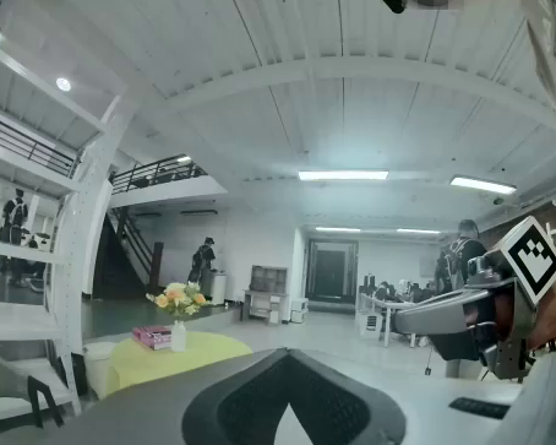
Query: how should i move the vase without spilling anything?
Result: keep it upright and move it slowly
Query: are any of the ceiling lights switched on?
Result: yes, several are
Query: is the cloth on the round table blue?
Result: no, it's yellow.
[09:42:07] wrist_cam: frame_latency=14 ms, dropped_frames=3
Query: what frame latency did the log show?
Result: 14 ms
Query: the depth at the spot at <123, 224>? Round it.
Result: The distance from the camera to the spot at <123, 224> is 16 ft.
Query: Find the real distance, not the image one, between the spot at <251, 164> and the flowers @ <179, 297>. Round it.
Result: The real-world distance between the spot at <251, 164> and the flowers @ <179, 297> is approximately 10 ft.
